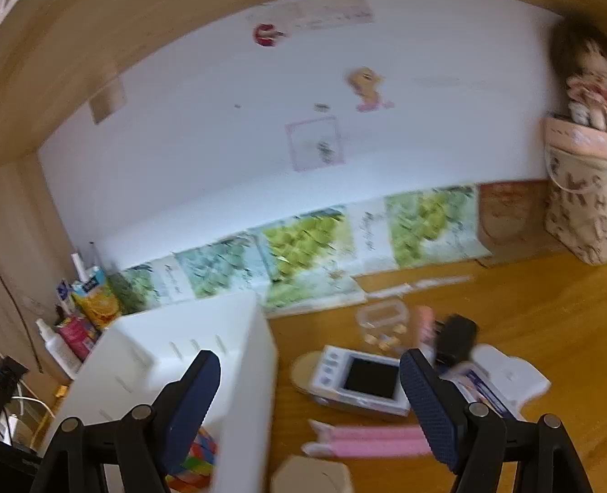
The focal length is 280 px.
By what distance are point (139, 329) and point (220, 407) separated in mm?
166

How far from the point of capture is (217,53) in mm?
324

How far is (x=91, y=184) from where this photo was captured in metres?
0.415

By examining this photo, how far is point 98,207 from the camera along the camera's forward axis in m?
0.436

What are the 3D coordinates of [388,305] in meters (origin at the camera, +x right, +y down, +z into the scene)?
(0.083, 0.057, 0.261)

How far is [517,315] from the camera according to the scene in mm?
256

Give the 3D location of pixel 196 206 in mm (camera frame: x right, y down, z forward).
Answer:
(-173, -68, 430)

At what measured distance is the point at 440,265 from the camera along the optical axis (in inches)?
15.34

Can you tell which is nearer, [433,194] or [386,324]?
[386,324]

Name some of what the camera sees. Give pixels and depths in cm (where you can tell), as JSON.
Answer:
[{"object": "clear small box", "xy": [381, 315]}, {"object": "dark screen", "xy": [363, 382], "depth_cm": 22.2}, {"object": "patterned bag", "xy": [592, 207]}, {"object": "cube", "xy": [196, 468], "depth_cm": 16.3}]

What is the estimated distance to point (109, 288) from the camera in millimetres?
463

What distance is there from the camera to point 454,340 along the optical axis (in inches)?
9.32

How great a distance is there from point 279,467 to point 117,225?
488mm

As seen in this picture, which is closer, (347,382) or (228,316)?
(347,382)

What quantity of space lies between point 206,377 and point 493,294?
0.354 metres

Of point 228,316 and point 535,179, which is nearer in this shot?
point 228,316

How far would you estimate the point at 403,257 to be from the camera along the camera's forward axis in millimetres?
431

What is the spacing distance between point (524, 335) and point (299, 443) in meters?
0.265
